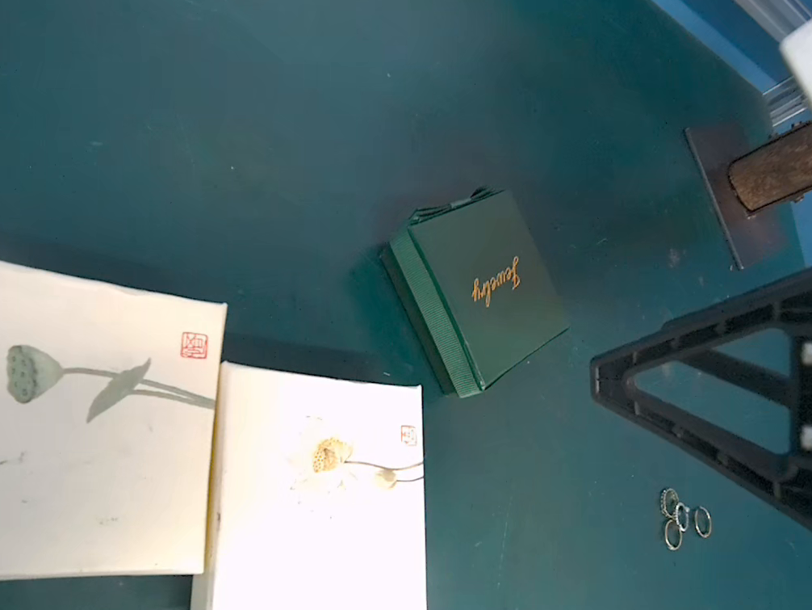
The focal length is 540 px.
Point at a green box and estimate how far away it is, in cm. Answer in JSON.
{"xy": [462, 259], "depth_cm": 27.2}
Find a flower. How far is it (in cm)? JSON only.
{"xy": [32, 367], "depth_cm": 16.1}
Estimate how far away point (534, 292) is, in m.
0.296
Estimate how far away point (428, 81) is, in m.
0.338
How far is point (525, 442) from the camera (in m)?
0.313
